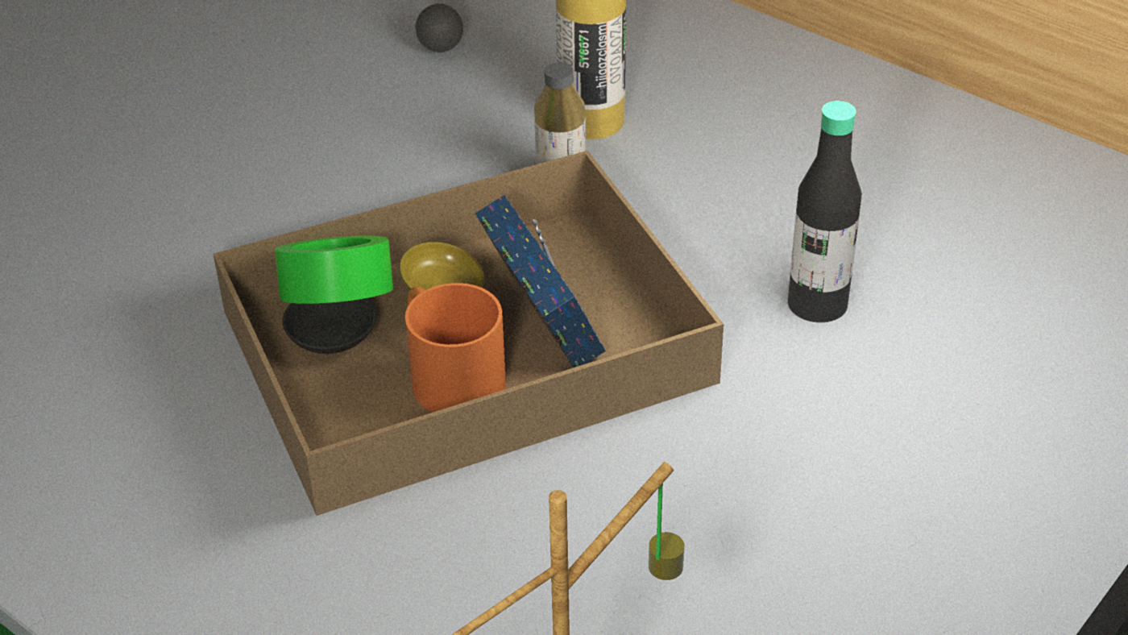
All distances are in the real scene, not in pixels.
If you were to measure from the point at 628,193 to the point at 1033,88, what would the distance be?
1.569 feet

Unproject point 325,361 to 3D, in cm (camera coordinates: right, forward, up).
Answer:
(-23.0, 164.2, -4.2)

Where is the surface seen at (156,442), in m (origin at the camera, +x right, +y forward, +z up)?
(-0.374, 1.567, -0.115)

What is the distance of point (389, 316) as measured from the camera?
1690 mm

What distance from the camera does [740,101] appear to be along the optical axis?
6.456ft

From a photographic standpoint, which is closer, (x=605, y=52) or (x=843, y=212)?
(x=843, y=212)

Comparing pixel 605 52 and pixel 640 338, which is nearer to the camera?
pixel 640 338

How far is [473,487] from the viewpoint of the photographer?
4.985 ft

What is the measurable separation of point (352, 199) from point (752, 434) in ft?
1.77

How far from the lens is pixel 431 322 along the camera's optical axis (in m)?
1.61

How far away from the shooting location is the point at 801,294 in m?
1.67

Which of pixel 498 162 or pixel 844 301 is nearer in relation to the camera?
pixel 844 301

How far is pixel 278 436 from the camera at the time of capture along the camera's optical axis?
5.155 ft

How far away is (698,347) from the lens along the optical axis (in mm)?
1571

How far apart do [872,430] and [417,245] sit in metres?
0.47

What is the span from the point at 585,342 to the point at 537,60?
1.791 feet

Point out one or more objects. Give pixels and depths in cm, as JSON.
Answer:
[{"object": "bottle", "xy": [826, 222], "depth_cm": 159.6}]

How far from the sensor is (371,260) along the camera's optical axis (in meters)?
1.60
